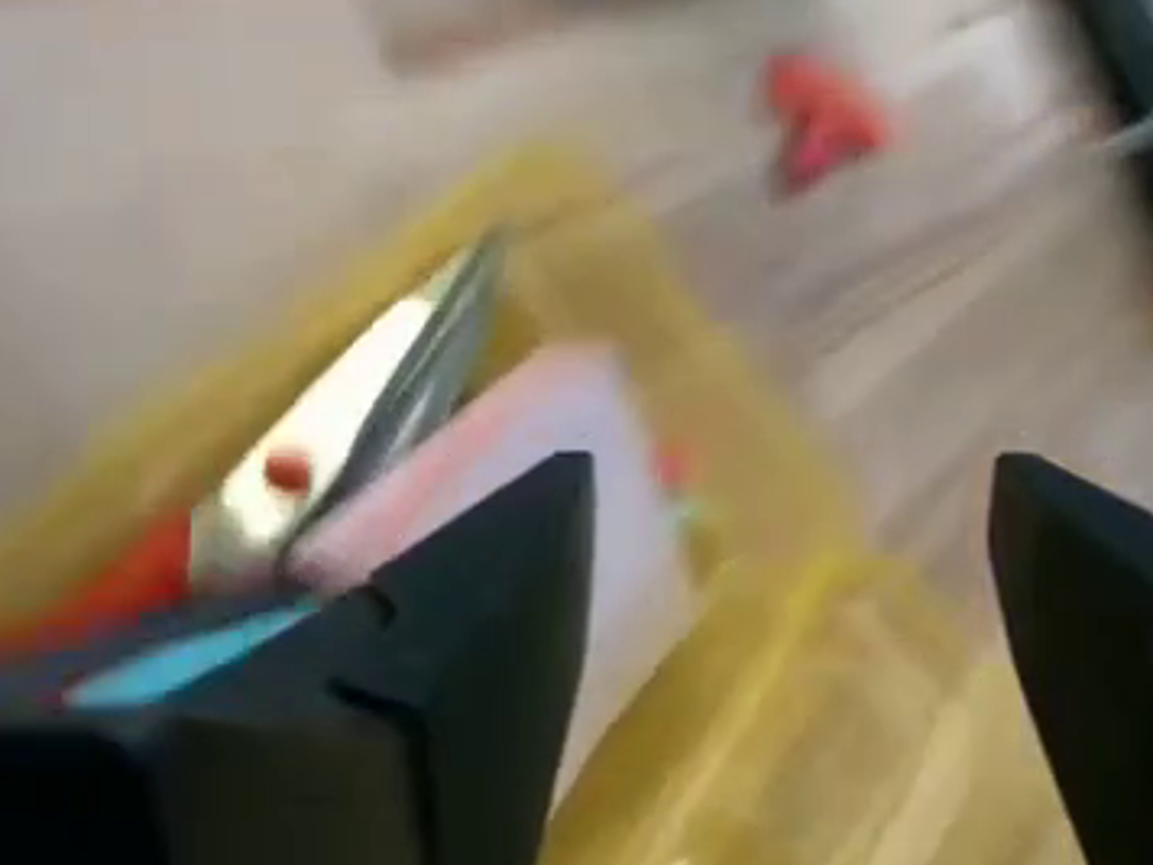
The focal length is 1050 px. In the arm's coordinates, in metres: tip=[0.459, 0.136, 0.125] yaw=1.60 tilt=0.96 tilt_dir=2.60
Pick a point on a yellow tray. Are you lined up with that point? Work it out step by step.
Yellow tray: pixel (759, 701)
Going straight down, the gripper lands at: (352, 637)
Offset right in the image ≈ 0.105 m
Offset up in the image ≈ -0.008 m
Image right, in the arm's axes = (cos(yaw), sin(yaw)) = (cos(1.60), sin(1.60)) = (-0.029, 1.000)
Image up, in the arm's axes = (-sin(yaw), cos(yaw)) = (-1.000, -0.029)
Move = offset right × image right + offset up × image up = 0.105 × (-0.029, 1.000) + (-0.008) × (-1.000, -0.029) = (0.005, 0.105) m
Target = tip + move = (0.459, 0.136) + (0.005, 0.105) = (0.464, 0.241) m
Length of the move = √(0.005² + 0.105²) = 0.105 m
Lined up (within 0.02 m)? 0.105 ≥ 0.02, so no
